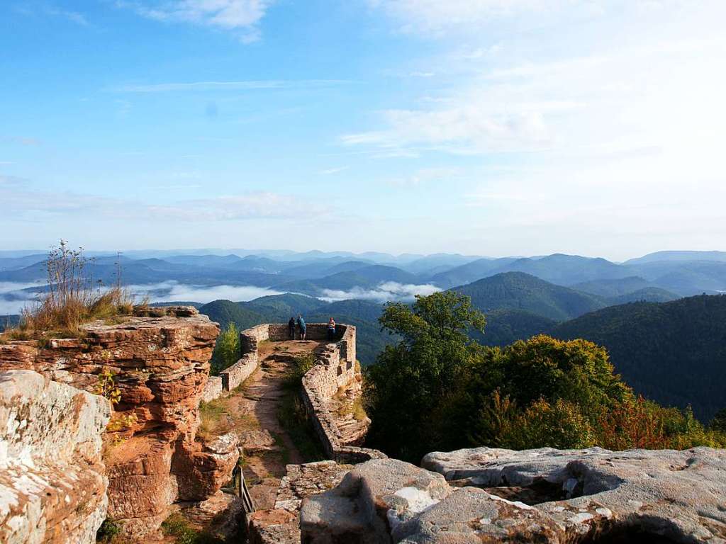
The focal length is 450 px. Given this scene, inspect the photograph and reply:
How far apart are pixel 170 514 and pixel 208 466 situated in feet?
2.83

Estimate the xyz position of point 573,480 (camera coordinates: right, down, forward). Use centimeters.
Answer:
(183, 181, 394)

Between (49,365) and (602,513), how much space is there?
7015mm

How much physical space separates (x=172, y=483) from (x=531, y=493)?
19.7ft

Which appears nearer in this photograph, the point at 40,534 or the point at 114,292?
the point at 40,534

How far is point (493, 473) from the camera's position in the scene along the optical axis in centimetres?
455

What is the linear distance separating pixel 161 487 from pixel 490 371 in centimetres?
1293

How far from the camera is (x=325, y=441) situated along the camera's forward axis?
39.2ft

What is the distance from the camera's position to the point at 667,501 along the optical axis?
3260 millimetres

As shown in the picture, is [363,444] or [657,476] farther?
[363,444]

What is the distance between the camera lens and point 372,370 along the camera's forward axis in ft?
73.8

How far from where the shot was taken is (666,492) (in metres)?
3.36

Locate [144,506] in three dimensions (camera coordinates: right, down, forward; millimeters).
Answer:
(-3332, 3580, 6918)

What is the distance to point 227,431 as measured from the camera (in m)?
9.62

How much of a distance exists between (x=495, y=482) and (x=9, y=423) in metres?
4.34

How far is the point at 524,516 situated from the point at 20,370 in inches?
170

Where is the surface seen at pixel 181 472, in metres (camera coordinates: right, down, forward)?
(-3.06, 3.38, 7.67)

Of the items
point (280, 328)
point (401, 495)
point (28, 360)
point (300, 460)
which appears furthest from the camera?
point (280, 328)

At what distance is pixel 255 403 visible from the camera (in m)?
15.7

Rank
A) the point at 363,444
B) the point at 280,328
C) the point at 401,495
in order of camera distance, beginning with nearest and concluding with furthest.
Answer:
the point at 401,495
the point at 363,444
the point at 280,328

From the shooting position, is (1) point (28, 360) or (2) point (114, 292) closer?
(1) point (28, 360)

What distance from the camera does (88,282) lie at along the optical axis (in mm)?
8086

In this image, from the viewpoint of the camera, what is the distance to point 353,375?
2341 cm
